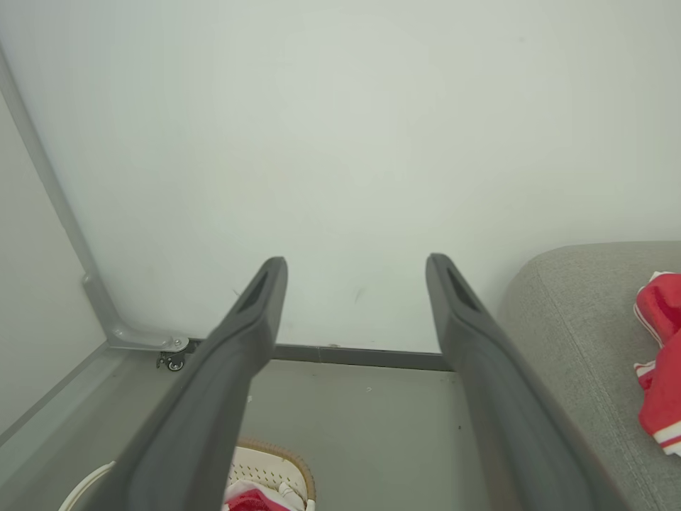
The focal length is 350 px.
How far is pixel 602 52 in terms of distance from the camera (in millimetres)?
417

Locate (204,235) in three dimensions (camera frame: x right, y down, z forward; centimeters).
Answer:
(-26.8, -3.9, 68.9)

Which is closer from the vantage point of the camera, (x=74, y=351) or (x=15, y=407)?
(x=15, y=407)

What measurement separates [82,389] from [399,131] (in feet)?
2.77

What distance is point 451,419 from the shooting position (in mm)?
648

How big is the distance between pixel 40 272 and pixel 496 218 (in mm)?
843

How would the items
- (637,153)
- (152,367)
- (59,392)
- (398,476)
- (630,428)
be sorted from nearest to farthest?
(630,428), (637,153), (398,476), (59,392), (152,367)

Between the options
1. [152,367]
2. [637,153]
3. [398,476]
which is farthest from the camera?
[152,367]

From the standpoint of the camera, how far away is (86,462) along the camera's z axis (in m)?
0.63

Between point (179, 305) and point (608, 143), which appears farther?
point (179, 305)

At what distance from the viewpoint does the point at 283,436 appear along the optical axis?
0.65 m

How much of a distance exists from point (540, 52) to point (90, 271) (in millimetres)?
920

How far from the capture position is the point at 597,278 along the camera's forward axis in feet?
1.28

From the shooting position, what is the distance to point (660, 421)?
0.776ft

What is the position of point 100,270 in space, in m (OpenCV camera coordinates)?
(-0.550, 0.033, 0.790)

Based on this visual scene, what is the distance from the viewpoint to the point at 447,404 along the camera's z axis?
67.3 centimetres

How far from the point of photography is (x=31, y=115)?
0.64 metres

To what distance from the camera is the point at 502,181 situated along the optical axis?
519 millimetres

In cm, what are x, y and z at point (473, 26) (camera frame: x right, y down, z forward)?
(16.7, -28.8, 43.4)

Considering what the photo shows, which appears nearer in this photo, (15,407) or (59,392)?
(15,407)

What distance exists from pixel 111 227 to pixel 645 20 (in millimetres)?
930

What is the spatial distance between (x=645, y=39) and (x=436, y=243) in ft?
1.20

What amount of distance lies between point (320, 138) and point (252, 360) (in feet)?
1.68
